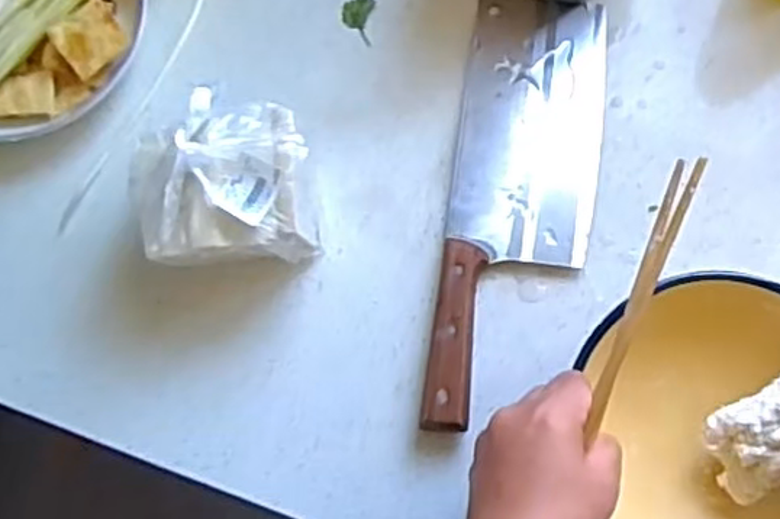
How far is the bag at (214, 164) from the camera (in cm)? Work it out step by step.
Opposite edges: (131, 194), (315, 194)
True size ≈ 11.1 cm
Size in pixels = 315 − 131 = 184 px
Focal length ≈ 900 px
Distance from the camera = focal length × true size ÷ size in pixels = 900 × 11.1 ÷ 184 = 54.3 cm
